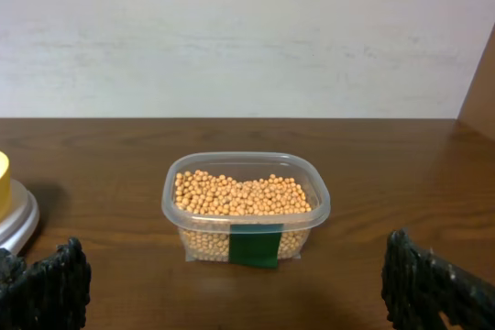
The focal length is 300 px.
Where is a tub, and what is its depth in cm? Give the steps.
Position in the image: (246, 206)
Opposite edges: (162, 209), (329, 209)
Span in the image = 329 − 162 = 167 px
Physical span ≈ 14.9 cm
Depth = focal length × physical span / span in the image = 300 × 14.9 / 167 = 26.8 cm
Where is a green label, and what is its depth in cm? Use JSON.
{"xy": [255, 247], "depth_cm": 27.2}
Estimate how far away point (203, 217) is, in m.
0.249
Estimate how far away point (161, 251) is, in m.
0.312
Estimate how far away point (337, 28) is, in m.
0.554
